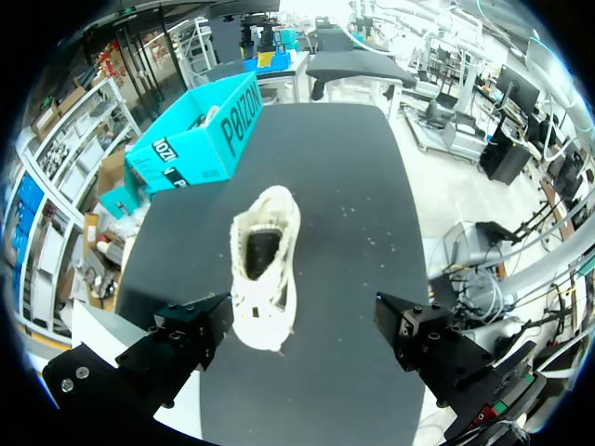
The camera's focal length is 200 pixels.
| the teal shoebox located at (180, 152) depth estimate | 35.0 centimeters |
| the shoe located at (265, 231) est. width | 8.1 centimeters |
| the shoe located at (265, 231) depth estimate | 27.3 centimeters |
